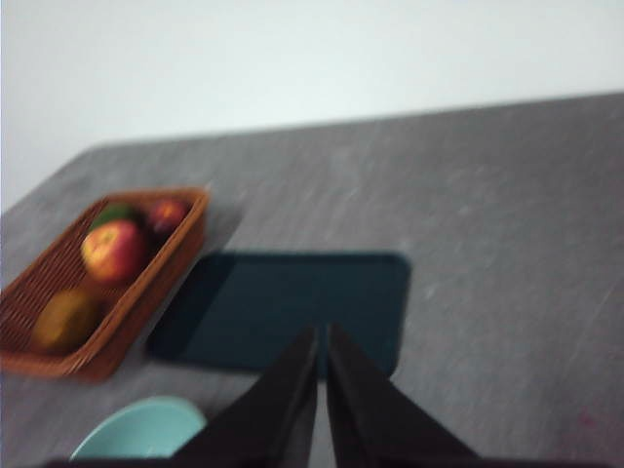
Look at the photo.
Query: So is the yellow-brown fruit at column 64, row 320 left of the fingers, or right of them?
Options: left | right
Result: left
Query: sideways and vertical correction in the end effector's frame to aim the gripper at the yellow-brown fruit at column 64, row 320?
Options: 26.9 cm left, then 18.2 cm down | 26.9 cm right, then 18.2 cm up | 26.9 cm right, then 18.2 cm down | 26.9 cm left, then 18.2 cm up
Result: 26.9 cm left, then 18.2 cm down
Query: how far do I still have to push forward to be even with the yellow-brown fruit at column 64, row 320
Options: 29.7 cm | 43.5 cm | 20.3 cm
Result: 29.7 cm
